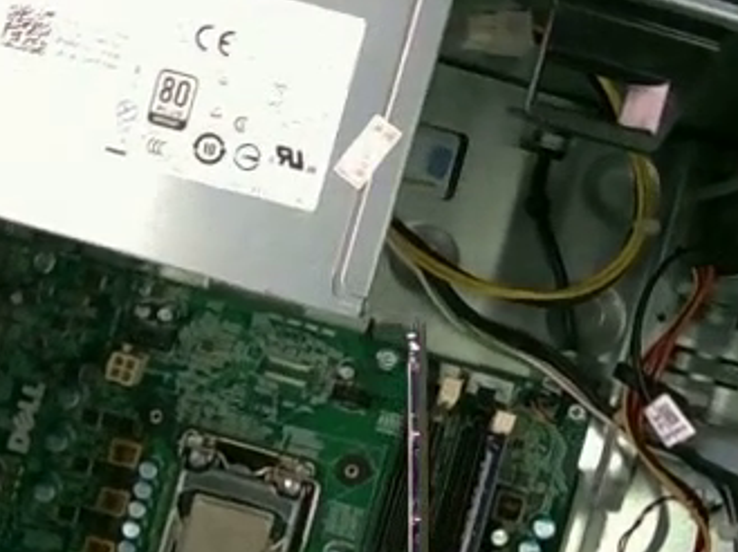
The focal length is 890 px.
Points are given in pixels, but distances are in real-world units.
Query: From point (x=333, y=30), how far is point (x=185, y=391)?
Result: About 179 mm, straight-line.
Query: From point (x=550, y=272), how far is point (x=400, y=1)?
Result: About 172 mm, straight-line.
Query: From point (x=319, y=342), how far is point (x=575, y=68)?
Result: About 163 mm, straight-line.
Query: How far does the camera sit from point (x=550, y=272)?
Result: I'd say 338 mm.
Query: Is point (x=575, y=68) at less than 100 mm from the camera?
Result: no
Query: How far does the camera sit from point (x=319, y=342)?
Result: 329 mm.
